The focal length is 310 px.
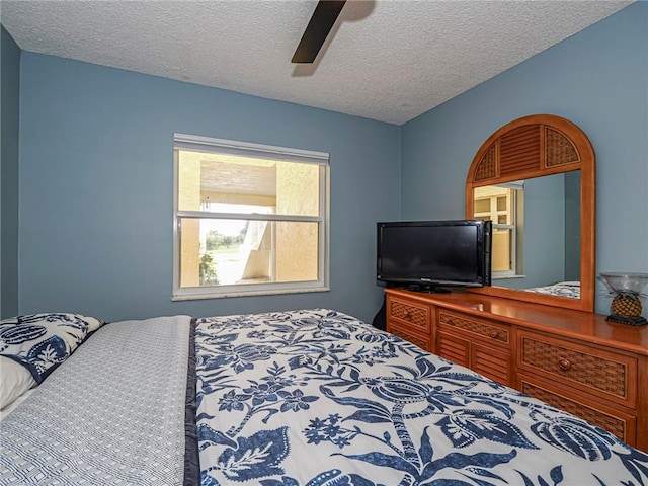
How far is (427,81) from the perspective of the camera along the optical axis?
2566mm

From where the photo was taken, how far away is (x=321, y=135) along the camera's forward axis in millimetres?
3123

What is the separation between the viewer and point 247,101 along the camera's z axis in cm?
281

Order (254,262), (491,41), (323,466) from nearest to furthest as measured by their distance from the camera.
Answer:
(323,466), (491,41), (254,262)

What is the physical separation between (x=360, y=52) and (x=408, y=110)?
3.80ft

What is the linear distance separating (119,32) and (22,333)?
1.85 meters

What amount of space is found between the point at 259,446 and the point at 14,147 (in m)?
2.59

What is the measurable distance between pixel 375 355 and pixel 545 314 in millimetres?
1273

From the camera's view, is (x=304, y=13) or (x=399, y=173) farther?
(x=399, y=173)

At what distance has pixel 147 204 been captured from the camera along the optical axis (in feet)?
8.14

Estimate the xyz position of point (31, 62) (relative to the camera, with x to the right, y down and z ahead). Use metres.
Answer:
(-2.04, -1.26, 2.19)

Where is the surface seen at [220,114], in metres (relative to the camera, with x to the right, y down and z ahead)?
(-0.90, -1.11, 2.71)

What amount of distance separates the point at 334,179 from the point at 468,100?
4.51 feet

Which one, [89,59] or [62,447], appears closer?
[62,447]

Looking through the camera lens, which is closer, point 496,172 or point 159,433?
point 159,433

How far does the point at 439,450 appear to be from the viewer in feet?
2.42

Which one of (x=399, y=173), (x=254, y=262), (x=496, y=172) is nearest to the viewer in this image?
(x=496, y=172)

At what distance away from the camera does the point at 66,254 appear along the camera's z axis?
7.43 feet

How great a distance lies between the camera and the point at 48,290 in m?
2.23

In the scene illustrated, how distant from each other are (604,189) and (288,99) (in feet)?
8.16

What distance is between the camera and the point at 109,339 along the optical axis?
4.60 ft

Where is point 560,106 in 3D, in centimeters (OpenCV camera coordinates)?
(156, -90, 206)

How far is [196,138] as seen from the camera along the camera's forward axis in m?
2.62
